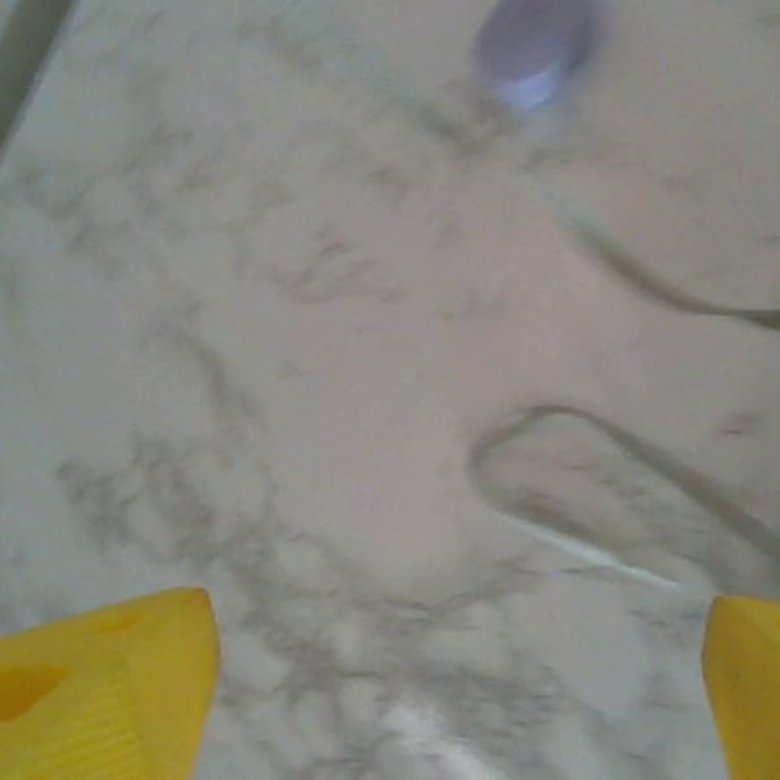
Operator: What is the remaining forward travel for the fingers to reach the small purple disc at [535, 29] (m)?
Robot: approximately 0.246 m
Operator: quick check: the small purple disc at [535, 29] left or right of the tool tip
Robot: right
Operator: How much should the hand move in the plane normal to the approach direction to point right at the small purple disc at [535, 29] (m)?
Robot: right 0.029 m and up 0.077 m
